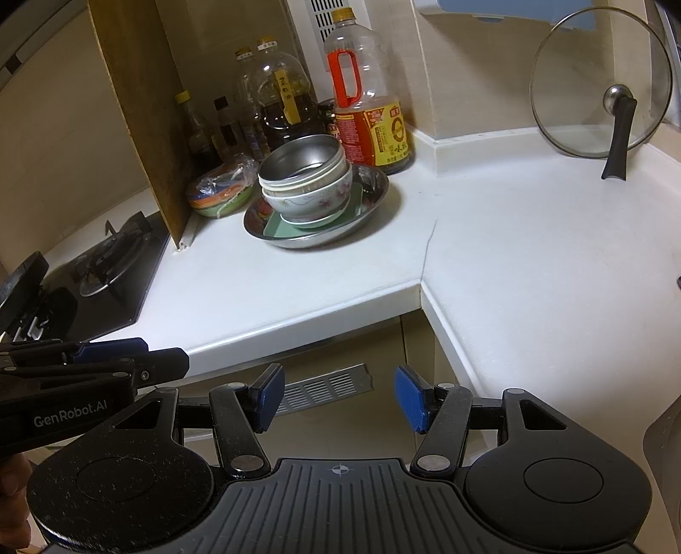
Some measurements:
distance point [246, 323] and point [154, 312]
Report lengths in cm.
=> Point [246, 323] and point [154, 312] sit about 17.8 centimeters from each other.
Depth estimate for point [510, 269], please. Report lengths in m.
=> Along the camera's viewing axis, point [510, 269] is 0.304 meters out.
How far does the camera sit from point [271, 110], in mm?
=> From where the picture was taken, point [271, 110] is about 497 millimeters away.
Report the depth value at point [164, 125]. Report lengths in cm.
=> The depth of point [164, 125] is 48.7 centimeters.
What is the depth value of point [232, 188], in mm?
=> The range from the camera to point [232, 188] is 508 millimeters.
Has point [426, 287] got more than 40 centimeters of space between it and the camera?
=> no
